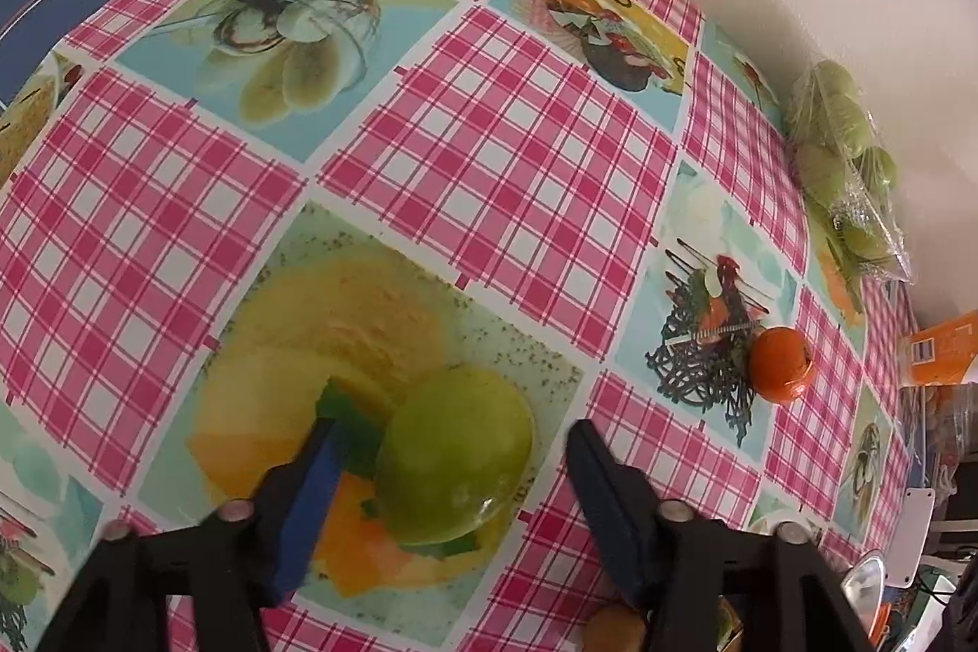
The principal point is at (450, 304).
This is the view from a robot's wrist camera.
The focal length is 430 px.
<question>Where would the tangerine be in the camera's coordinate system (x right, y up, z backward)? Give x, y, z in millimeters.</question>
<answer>[149, -21, -152]</answer>
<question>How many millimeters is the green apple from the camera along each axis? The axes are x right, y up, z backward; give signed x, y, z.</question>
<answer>[1, -33, -100]</answer>
